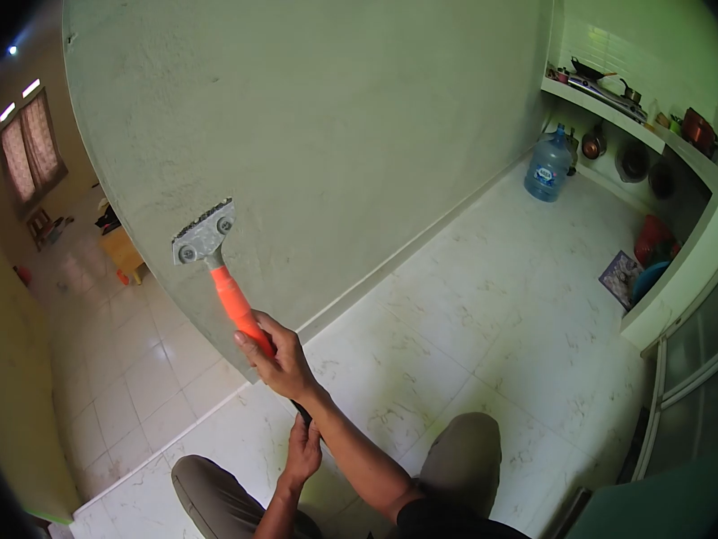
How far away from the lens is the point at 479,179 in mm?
1410

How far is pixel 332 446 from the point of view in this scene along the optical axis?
353 millimetres

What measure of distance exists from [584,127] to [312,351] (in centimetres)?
265.5

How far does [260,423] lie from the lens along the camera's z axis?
0.727 metres

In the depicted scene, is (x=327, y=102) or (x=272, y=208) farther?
(x=272, y=208)

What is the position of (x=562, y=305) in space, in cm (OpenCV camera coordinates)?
(88.9, 16.0, 96.6)

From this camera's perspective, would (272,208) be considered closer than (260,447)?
Yes

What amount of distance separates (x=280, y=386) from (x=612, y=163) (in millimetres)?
2920

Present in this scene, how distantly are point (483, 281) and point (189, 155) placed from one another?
3.601 feet

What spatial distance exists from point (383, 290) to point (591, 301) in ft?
3.371

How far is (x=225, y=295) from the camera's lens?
12.59 inches

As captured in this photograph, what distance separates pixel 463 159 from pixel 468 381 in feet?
2.871

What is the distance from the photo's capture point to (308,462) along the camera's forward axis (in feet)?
1.175

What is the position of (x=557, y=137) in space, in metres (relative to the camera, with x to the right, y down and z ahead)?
(1.247, -0.842, 1.263)

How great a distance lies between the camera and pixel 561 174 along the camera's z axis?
4.434 ft

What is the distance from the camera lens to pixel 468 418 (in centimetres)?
37.5

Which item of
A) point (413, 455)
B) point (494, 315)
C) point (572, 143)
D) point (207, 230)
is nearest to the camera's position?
point (207, 230)

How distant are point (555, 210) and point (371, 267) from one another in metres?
1.308

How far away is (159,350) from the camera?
3.328ft

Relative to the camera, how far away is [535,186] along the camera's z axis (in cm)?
145.2

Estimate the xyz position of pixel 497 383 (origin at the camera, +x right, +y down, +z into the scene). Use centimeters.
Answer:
(45.5, 37.9, 77.8)

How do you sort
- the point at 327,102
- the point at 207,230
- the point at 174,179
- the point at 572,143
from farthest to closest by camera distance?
the point at 572,143, the point at 327,102, the point at 174,179, the point at 207,230
